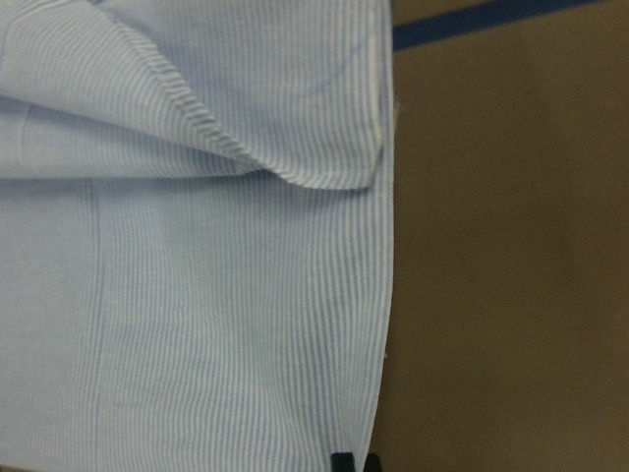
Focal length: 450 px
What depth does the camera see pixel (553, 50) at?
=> Approximately 17.4 cm.
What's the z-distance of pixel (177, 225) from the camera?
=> Estimated at 22.3 cm.
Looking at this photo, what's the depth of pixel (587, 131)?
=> Maybe 17.6 cm.
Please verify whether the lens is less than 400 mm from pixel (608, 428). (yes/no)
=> yes
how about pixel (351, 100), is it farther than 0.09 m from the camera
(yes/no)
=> yes
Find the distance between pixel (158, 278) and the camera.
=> Roughly 22.6 cm.
